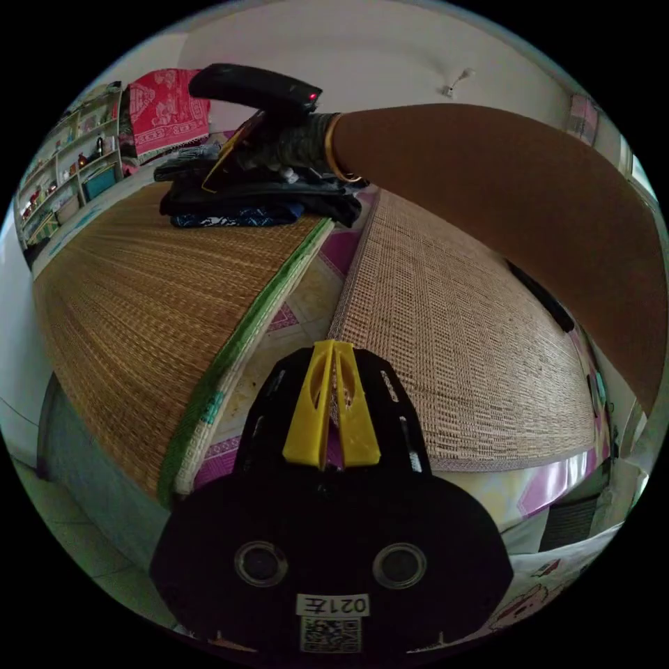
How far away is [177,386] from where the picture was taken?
0.573ft

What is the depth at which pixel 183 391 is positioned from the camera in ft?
0.570

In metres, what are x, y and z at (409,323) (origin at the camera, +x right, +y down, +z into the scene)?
(0.114, -0.027, 0.306)

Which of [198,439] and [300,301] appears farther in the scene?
[300,301]

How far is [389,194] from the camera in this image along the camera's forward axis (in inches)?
28.00

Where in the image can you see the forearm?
(502, 181)

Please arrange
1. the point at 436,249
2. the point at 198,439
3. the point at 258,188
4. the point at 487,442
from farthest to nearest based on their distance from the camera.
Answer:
the point at 436,249 → the point at 258,188 → the point at 487,442 → the point at 198,439

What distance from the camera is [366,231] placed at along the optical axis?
1.459 feet

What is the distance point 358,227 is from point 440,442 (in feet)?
1.673

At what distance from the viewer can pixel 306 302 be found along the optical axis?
0.313 m

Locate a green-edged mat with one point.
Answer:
[139, 300]

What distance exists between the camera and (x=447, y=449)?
21.5cm

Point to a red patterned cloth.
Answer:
(167, 111)

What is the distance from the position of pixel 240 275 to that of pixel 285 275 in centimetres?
7.2

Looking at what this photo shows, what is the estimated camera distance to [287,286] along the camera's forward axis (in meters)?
0.296

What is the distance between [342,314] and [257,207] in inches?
12.15

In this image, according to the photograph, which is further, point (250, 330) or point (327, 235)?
point (327, 235)

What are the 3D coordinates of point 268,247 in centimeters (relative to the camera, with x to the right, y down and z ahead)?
(-13.2, -17.3, 33.3)

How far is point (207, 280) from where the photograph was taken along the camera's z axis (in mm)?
264

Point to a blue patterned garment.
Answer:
[230, 219]

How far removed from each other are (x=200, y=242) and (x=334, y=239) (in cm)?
29.6
